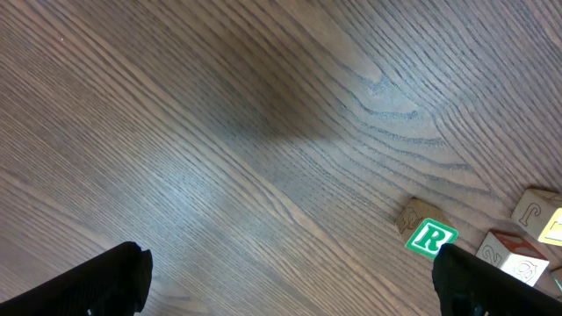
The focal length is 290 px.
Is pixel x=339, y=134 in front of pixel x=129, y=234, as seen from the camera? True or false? True
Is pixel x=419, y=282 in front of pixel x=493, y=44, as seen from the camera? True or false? False
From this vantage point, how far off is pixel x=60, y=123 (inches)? 9.4 inches
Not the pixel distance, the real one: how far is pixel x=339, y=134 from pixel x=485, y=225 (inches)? 6.0 inches
